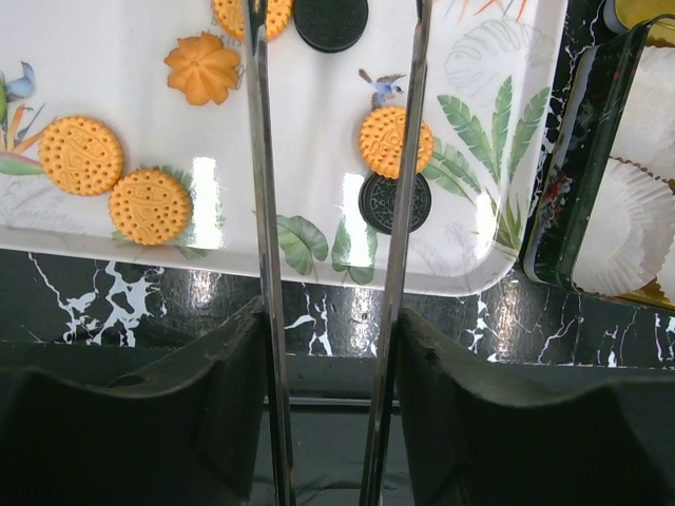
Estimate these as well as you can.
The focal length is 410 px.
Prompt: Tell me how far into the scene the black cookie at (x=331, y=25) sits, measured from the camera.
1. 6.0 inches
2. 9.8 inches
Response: 2

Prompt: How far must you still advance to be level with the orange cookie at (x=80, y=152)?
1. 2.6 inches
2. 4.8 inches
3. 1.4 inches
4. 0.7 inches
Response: 2

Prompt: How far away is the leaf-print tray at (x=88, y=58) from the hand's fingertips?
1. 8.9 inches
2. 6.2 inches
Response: 1

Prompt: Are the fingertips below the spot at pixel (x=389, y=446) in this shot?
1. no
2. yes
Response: 1

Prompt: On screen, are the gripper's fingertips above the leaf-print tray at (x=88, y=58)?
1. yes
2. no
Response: 2

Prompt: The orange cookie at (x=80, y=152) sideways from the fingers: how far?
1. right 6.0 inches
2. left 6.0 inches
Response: 2

